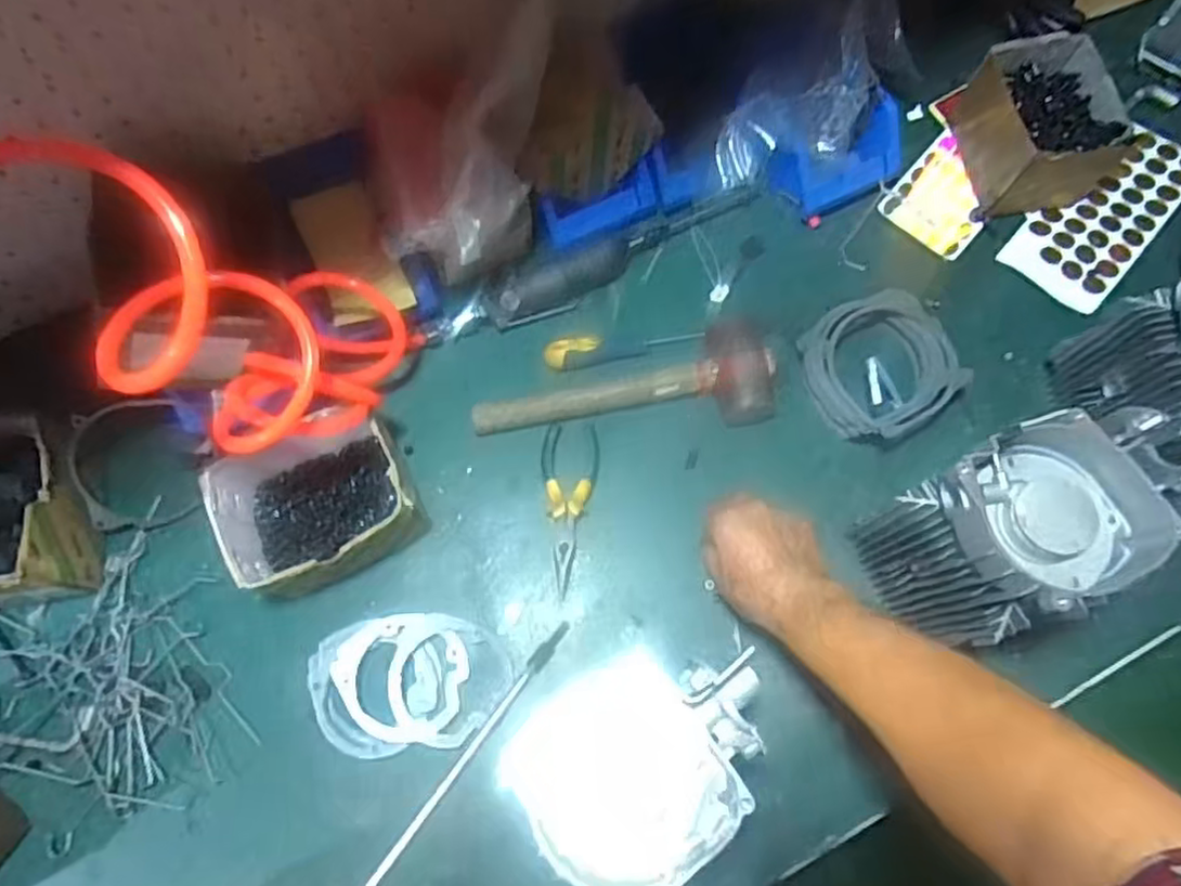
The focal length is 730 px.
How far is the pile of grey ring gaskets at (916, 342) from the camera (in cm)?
67.5
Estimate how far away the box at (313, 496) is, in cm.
62.5
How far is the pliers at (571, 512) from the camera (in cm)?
66.3
